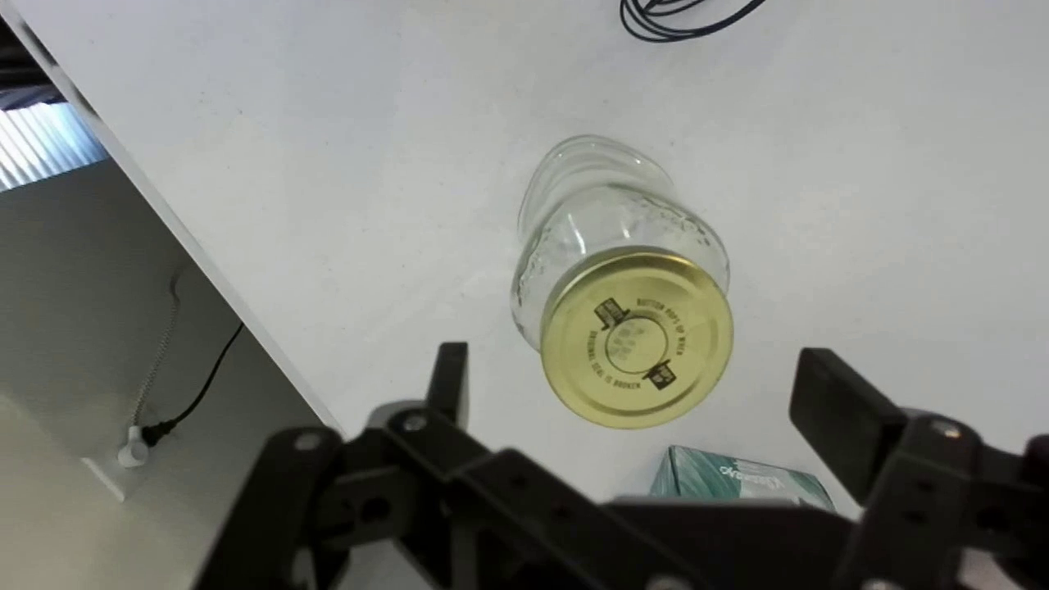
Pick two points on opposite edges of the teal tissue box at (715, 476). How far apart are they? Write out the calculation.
Real size ≈ 11.7 cm
Edges: (657, 470), (823, 488)
Apparent size = √((823 − 657)² + (488 − 470)²) = 167 px
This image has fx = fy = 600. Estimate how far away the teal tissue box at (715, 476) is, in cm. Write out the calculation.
Distance = focal length × real size ÷ apparent size = 600 × 11.7 ÷ 167 = 42.0 cm
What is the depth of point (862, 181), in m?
0.35
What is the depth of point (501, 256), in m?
0.38
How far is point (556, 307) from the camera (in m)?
0.20
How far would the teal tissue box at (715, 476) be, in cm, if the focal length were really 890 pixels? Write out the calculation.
Distance = focal length × real size ÷ apparent size = 890 × 11.7 ÷ 167 = 62.4 cm
